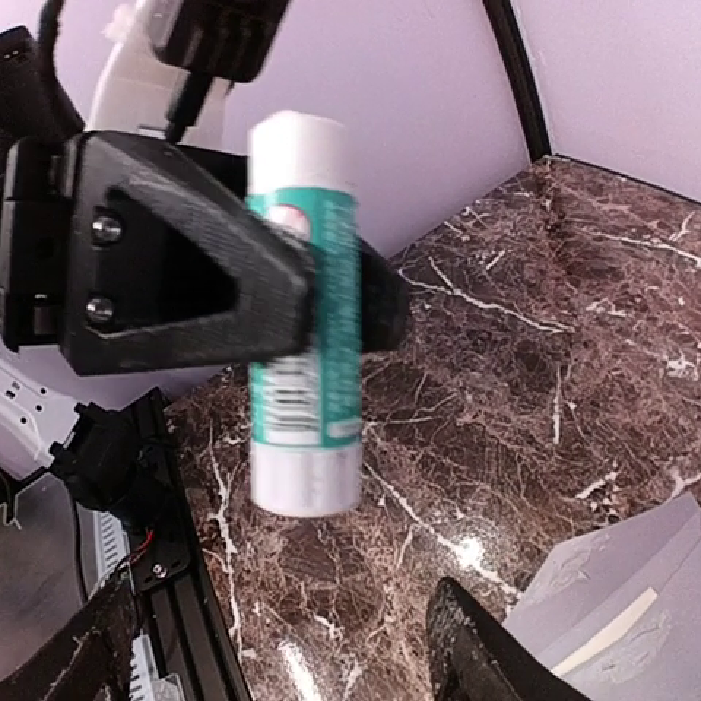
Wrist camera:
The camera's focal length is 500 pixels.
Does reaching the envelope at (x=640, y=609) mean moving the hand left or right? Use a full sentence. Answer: Relative to the gripper, the envelope at (x=640, y=609) is on the right.
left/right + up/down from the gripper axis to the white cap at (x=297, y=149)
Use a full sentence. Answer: Aligning the claw with the white cap at (x=297, y=149) in the end effector's frame takes 0.3cm to the right and 8.3cm up.
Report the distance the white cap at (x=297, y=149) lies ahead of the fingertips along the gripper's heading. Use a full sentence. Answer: Ignoring sideways offset, the white cap at (x=297, y=149) is ahead of the fingertips along the gripper's pointing direction by 4.2cm.
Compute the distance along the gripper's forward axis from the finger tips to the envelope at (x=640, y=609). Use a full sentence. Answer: Projected onto the approach axis, the distance from the fingertips to the envelope at (x=640, y=609) comes to 8.5cm.
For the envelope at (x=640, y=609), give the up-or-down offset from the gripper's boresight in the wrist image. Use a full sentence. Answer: In the wrist camera image, the vertical offset of the envelope at (x=640, y=609) from the gripper's pointing line is 17.5cm down.
